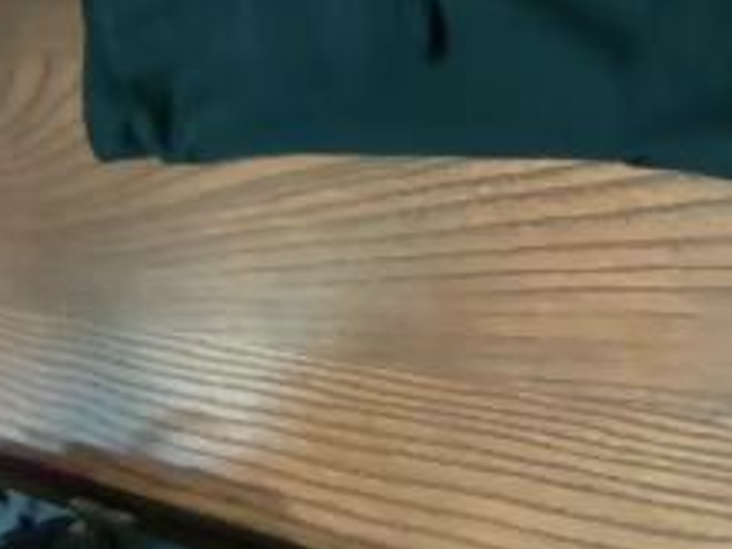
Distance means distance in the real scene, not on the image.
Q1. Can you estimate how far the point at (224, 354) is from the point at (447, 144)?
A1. Approximately 6.6 inches.

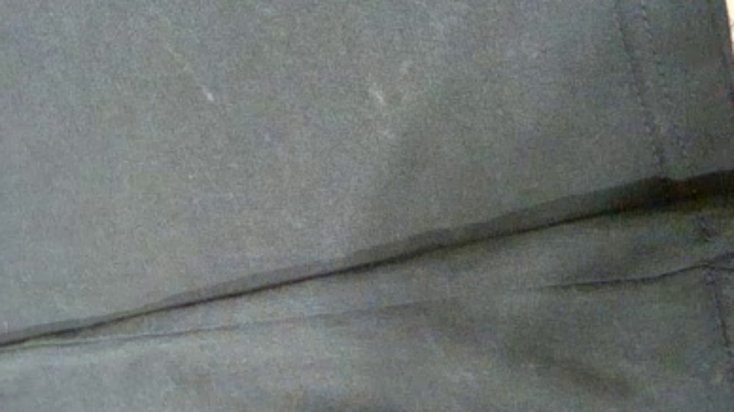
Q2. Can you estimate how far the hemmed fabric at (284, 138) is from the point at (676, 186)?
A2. Approximately 4.4 inches.

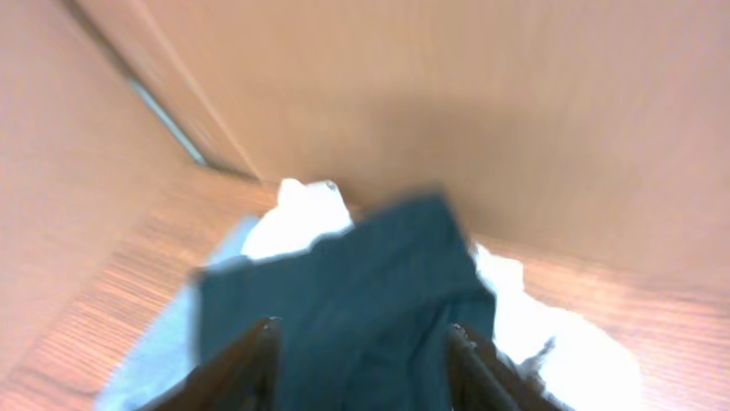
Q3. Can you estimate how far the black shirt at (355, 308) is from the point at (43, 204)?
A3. Approximately 12.8 inches.

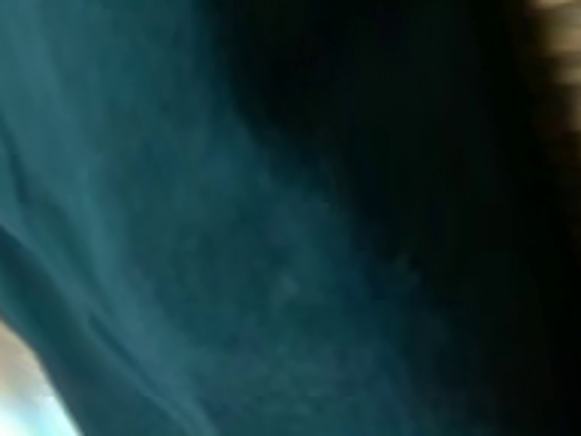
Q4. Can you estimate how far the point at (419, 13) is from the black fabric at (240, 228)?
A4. Approximately 1.1 inches.

